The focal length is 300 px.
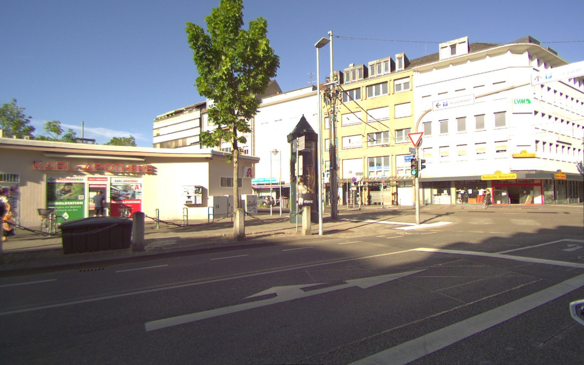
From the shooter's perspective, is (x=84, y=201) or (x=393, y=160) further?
(x=393, y=160)

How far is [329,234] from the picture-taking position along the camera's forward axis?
11219 mm

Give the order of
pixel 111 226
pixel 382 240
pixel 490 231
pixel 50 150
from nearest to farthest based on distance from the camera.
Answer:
pixel 111 226 → pixel 382 240 → pixel 490 231 → pixel 50 150

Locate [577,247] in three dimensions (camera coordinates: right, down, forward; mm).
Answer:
(7399, 1577, 7816)

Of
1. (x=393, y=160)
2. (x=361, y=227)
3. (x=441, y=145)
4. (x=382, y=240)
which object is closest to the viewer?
(x=382, y=240)

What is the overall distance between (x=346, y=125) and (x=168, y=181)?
29.9 meters

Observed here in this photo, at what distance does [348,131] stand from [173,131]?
40.7 metres

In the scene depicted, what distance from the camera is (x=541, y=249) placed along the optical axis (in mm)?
7442

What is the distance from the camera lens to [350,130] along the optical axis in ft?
137

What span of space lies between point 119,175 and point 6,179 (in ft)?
15.0

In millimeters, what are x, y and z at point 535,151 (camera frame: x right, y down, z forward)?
(26187, -3481, 32452)

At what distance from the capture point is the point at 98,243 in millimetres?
8089

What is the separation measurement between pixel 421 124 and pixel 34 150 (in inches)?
1432

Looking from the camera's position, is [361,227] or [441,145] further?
[441,145]

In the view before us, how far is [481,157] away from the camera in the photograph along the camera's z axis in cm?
3307

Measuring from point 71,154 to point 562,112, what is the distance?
50090mm

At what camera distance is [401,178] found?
3663 centimetres

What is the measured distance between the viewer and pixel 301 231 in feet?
36.2

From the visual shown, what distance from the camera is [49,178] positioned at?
15055 mm

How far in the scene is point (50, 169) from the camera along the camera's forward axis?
589 inches

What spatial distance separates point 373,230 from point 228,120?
287 inches

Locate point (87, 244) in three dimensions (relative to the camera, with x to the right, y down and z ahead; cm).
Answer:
(-545, 151, 791)
